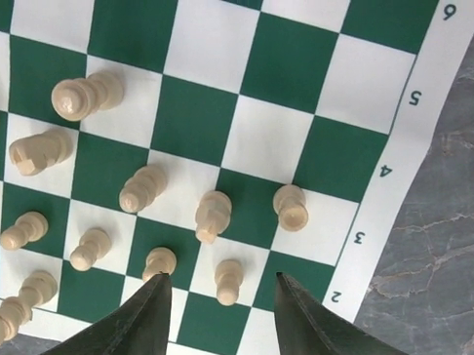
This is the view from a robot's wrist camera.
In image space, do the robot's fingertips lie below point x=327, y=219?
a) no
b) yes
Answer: b)
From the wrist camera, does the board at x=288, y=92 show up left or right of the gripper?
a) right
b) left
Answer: a)
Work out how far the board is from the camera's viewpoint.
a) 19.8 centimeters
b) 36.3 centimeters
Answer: a)
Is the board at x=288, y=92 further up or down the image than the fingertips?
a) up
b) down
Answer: a)
